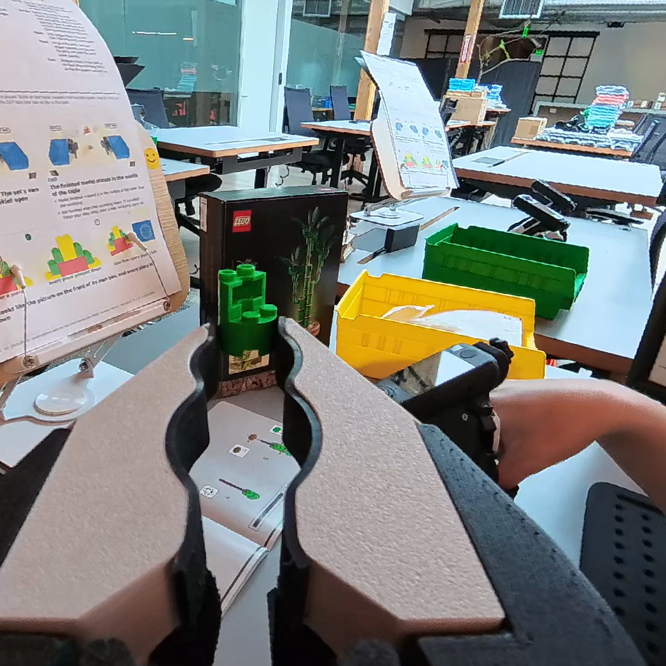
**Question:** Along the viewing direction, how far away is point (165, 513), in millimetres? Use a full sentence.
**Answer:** In this image, the depth of point (165, 513) is roughly 73 millimetres.

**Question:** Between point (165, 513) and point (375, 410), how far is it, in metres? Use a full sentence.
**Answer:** The real-world distance between point (375, 410) and point (165, 513) is approximately 0.045 metres.

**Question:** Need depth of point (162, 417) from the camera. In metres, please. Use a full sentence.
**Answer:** The camera is separated from point (162, 417) by 0.092 metres.

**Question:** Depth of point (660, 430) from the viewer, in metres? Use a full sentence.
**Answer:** Measured from the camera, point (660, 430) is 0.430 metres away.

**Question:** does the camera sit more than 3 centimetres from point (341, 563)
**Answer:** Yes

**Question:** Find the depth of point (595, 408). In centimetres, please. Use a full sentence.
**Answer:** The camera sees point (595, 408) at a depth of 41.7 centimetres.

